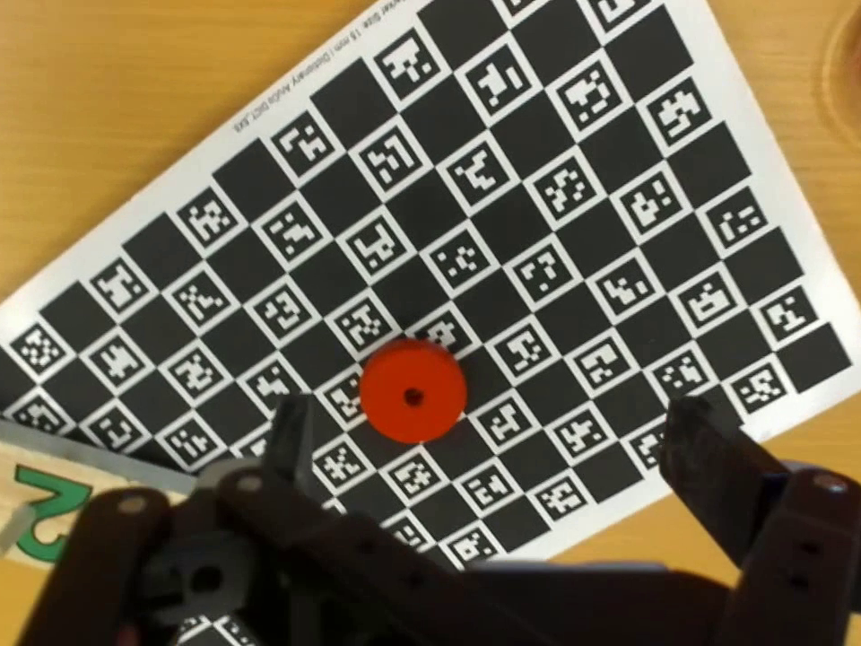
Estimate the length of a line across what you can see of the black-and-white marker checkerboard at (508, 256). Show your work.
Real span ≈ 24.0 cm
Endpoints: (136, 457), (763, 119)
Span in pixels = √((763 - 136)² + (457 - 119)²) = 712 px
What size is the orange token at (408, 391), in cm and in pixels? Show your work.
Real span ≈ 3.6 cm
Endpoints: (360, 391), (465, 391)
Span in pixels = 465 - 360 = 105 px
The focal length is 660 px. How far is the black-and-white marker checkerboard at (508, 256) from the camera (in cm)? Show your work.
Depth = focal length · real span / span in pixels = 660 · 24.0 / 712 = 22.2 cm
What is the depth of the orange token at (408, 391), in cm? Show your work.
Depth = focal length · real span / span in pixels = 660 · 3.6 / 105 = 22.6 cm
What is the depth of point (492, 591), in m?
0.09
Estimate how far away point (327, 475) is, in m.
0.25
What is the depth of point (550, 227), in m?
0.21
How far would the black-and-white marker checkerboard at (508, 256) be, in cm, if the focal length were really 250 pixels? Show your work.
Depth = focal length · real span / span in pixels = 250 · 24.0 / 712 = 8.4 cm
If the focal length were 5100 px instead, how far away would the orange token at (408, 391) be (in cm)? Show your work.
Depth = focal length · real span / span in pixels = 5100 · 3.6 / 105 = 174.9 cm
